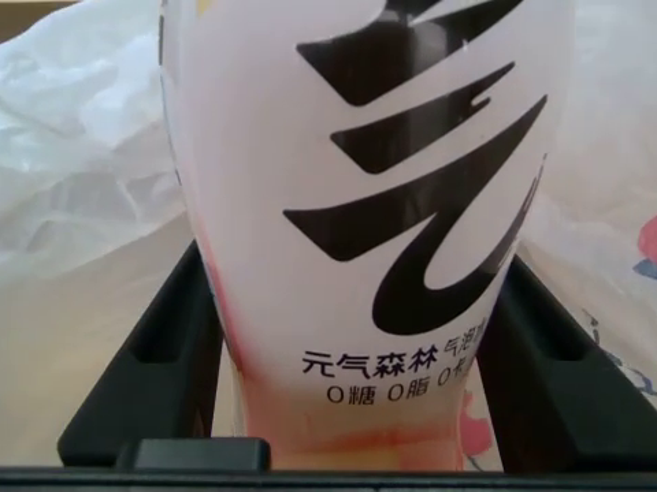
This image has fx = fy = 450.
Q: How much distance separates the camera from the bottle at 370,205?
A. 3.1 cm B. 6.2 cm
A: B. 6.2 cm
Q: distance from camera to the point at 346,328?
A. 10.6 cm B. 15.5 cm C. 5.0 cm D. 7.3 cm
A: D. 7.3 cm
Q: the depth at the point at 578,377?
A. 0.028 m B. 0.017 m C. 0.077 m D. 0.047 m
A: C. 0.077 m
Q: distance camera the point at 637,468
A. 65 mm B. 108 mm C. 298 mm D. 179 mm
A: A. 65 mm
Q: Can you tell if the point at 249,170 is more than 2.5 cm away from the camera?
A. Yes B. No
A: A. Yes
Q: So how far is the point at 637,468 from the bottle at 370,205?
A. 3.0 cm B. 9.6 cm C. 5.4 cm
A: C. 5.4 cm
